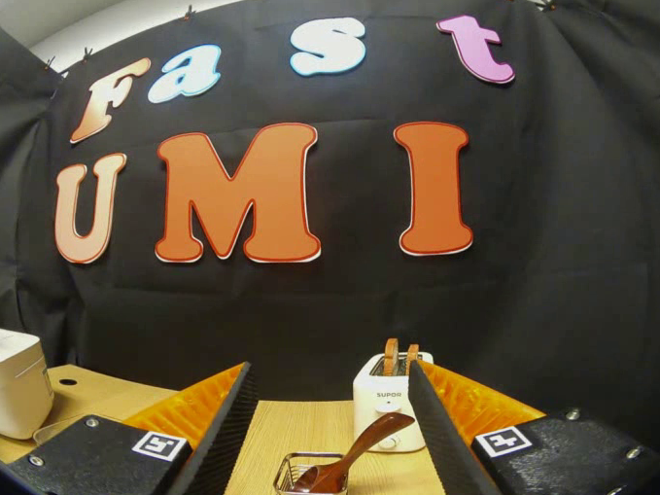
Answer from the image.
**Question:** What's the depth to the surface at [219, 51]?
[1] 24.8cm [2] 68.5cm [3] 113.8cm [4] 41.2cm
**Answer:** 2

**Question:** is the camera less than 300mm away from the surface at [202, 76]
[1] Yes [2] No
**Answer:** 2

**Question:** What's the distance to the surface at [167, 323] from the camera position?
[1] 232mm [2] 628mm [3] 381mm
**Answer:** 2

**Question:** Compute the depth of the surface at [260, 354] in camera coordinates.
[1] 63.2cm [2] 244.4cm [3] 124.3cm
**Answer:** 1

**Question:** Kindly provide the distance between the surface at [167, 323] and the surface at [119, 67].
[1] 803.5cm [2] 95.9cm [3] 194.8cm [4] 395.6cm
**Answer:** 2

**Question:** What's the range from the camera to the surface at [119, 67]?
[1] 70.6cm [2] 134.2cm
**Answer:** 1

